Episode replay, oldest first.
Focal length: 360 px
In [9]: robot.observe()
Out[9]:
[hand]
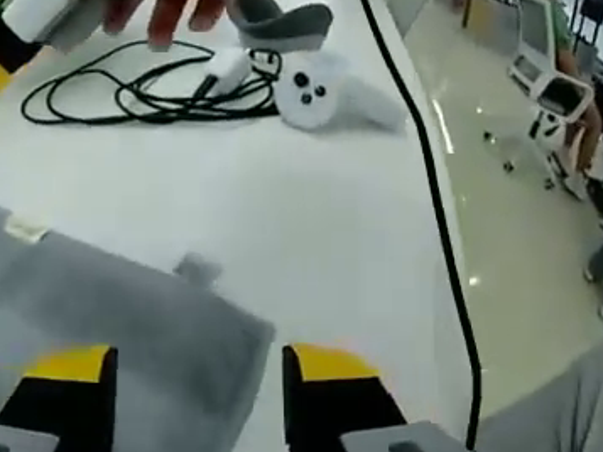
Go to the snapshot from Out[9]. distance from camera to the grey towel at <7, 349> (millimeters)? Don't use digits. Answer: One hundred thirty-nine millimetres
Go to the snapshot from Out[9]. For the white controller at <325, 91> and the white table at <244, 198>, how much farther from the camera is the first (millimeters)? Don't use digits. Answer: Sixty-one millimetres
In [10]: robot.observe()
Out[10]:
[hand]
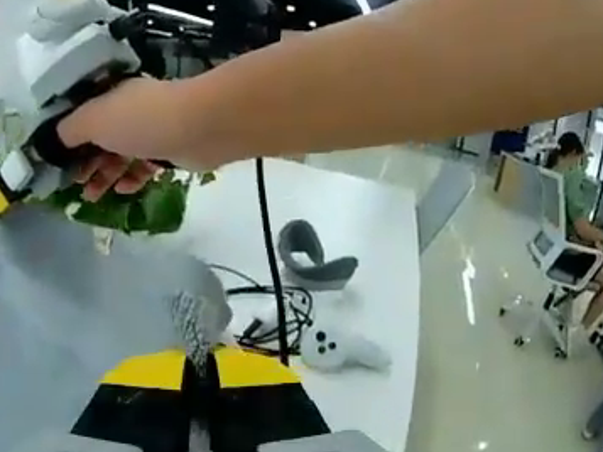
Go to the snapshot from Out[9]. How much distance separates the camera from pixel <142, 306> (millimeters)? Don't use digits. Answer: One hundred eighty-two millimetres
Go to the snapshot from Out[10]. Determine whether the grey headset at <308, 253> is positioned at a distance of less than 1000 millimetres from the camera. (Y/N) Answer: Y
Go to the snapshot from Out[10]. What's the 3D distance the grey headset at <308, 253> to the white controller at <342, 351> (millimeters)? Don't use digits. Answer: Two hundred ninety-two millimetres
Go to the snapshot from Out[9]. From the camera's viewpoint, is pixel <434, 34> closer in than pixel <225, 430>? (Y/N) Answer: N
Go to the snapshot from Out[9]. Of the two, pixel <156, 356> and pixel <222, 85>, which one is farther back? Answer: Pixel <222, 85>
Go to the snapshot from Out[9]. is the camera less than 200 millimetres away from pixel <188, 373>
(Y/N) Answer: Y
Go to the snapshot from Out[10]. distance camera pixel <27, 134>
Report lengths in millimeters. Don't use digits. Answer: One hundred seventy-nine millimetres
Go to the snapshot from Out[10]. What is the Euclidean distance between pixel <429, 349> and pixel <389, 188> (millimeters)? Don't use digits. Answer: Nine hundred ninety-five millimetres
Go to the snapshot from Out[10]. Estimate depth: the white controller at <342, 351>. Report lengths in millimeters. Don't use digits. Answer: Four hundred sixty-seven millimetres
